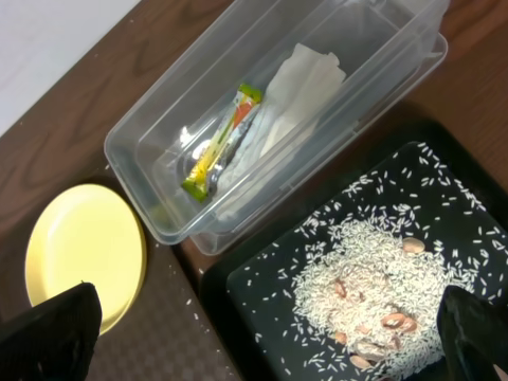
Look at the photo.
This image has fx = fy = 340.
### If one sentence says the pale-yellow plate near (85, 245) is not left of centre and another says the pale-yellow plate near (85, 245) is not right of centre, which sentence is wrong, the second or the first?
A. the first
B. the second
A. the first

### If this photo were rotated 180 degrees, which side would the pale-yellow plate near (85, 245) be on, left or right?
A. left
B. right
B. right

